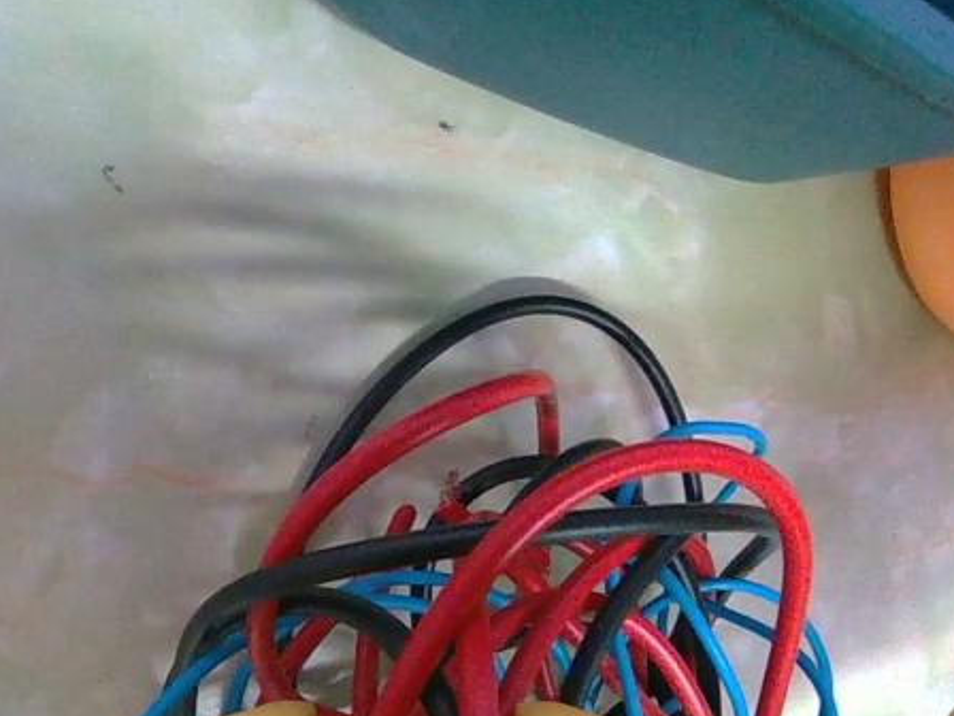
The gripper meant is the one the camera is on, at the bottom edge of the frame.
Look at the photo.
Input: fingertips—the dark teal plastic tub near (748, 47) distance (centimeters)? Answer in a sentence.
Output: The gap between the jaw tips and the dark teal plastic tub near (748, 47) is about 8.2cm.
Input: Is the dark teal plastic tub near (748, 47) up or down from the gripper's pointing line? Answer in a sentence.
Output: For pointing at the dark teal plastic tub near (748, 47), the required vertical shift in the gripper's own frame is up.
